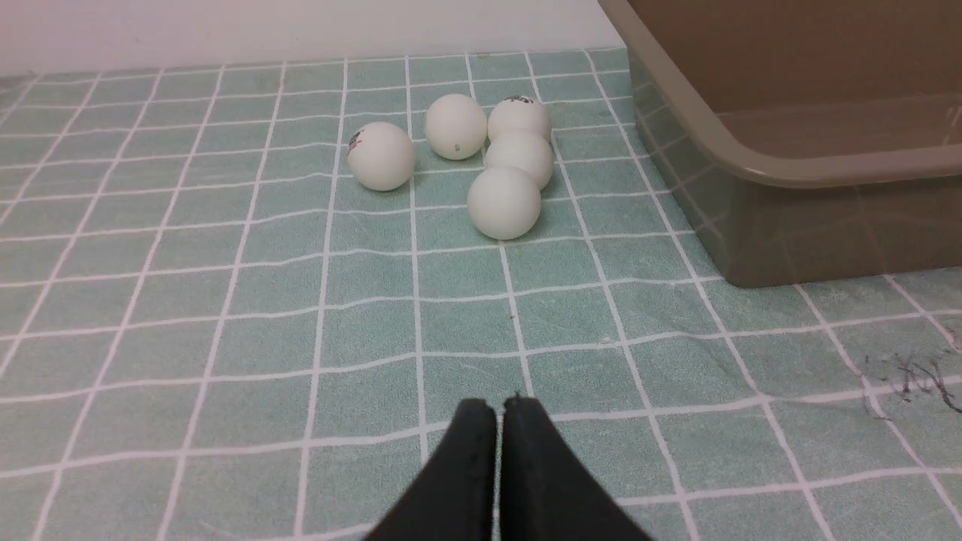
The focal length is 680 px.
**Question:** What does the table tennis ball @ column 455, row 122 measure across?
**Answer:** 3.8 cm

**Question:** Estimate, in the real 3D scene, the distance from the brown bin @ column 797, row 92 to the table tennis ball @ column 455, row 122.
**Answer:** 24.1 cm

